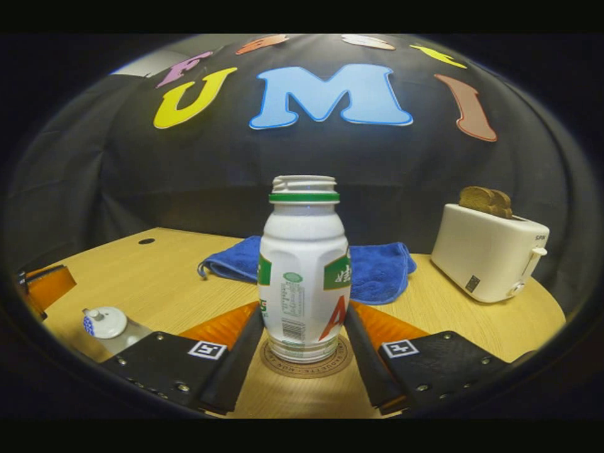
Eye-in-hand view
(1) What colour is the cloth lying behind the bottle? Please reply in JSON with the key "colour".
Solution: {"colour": "blue"}
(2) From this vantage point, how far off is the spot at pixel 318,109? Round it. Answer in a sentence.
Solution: The picture puts the spot at pixel 318,109 at a depth of 35 cm.
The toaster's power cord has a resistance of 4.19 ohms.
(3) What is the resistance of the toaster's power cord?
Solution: The toaster's power cord has a resistance of 4.19 ohms.
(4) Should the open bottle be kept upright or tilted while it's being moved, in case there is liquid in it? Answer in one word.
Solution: Upright
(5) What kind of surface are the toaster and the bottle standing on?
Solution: They are standing on a light wooden tabletop.
